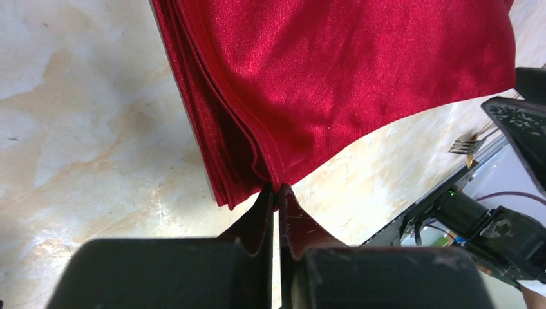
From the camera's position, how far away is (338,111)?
164 mm

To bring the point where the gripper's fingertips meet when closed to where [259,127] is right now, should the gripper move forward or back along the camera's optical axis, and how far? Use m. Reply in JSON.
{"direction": "back", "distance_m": 0.022}

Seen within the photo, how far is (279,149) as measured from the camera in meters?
0.147

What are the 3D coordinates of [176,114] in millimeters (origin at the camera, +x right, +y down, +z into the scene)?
(-38, -15, 105)

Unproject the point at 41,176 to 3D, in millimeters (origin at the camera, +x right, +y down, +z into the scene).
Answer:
(-76, 7, 89)

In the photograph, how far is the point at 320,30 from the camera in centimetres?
12.4

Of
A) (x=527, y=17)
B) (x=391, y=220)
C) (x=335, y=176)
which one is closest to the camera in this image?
(x=335, y=176)

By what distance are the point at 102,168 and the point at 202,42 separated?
5.7 cm

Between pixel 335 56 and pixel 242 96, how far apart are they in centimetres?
5.4

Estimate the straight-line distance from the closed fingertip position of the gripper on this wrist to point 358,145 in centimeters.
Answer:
8.7

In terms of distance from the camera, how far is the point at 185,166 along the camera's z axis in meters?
0.121

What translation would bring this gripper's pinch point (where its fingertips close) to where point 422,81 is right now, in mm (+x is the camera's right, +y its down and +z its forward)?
(101, -70, 43)

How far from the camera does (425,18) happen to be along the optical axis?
6.23 inches

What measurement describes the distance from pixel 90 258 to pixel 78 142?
74mm

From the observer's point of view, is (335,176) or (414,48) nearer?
(414,48)

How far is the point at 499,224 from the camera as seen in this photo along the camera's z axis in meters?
0.396

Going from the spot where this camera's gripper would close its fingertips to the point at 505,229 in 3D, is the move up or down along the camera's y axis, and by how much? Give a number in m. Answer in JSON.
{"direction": "down", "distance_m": 0.086}

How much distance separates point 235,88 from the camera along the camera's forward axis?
0.114 metres

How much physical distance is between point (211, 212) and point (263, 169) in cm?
4.0

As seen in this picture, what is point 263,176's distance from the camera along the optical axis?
0.449 feet

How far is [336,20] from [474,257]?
0.392 ft

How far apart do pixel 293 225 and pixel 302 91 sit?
7.3cm

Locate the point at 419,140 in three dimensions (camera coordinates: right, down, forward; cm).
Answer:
(14.2, -1.4, 27.7)

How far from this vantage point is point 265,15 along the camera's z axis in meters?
0.103

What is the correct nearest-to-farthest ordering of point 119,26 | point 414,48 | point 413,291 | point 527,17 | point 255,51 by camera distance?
1. point 413,291
2. point 119,26
3. point 255,51
4. point 414,48
5. point 527,17

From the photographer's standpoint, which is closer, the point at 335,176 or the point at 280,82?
the point at 280,82

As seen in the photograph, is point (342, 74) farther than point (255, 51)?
Yes
